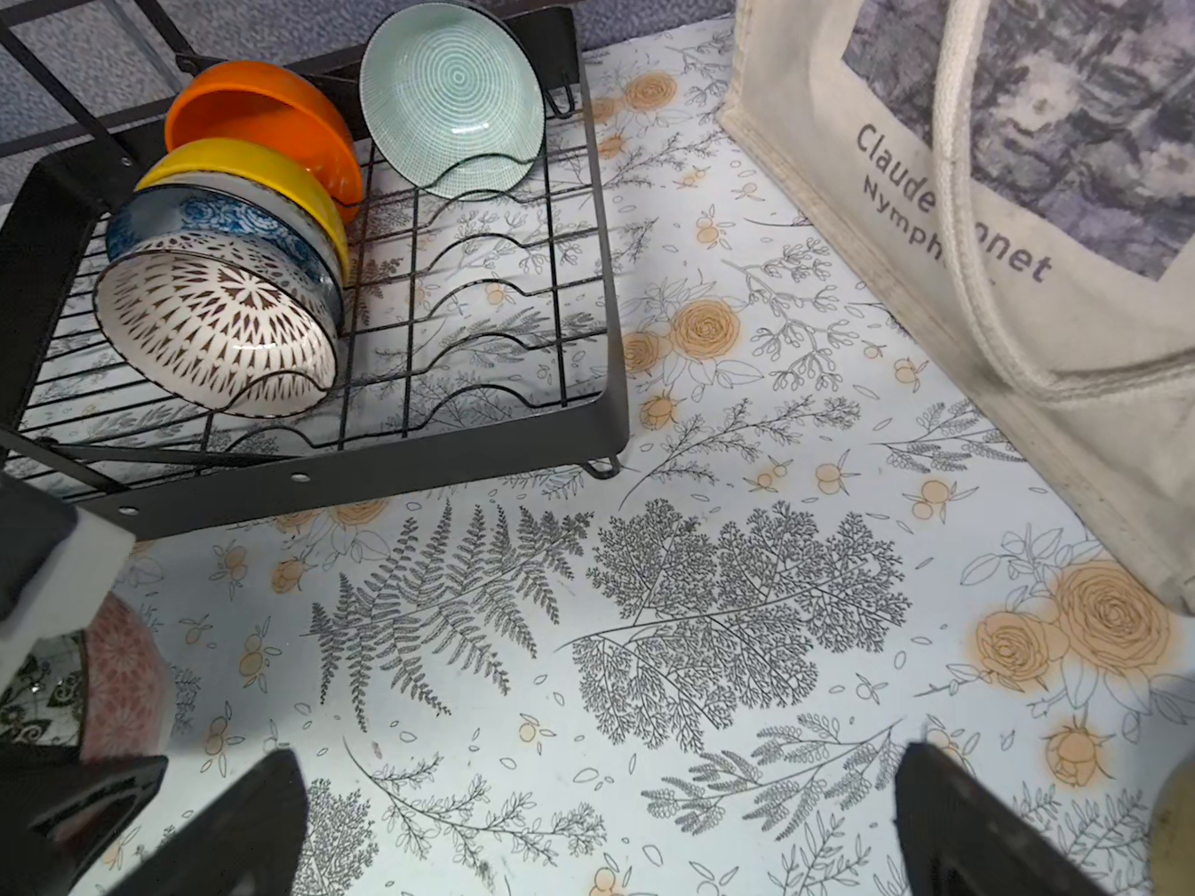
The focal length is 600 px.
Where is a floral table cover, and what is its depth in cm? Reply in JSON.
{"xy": [596, 696], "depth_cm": 27.3}
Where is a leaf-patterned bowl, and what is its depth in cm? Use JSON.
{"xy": [211, 311], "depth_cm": 34.9}
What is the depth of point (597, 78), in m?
0.461
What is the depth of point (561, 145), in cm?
42.3
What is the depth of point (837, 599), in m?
0.271
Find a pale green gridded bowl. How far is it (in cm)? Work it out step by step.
Pixel: (448, 74)
Opposite edges: (364, 110), (539, 86)
Span in pixels = √((539 - 364)² + (110 - 86)²) = 177 px
Physical span ≈ 11.1 cm
Depth = focal length × physical span / span in pixels = 600 × 11.1 / 177 = 37.6 cm
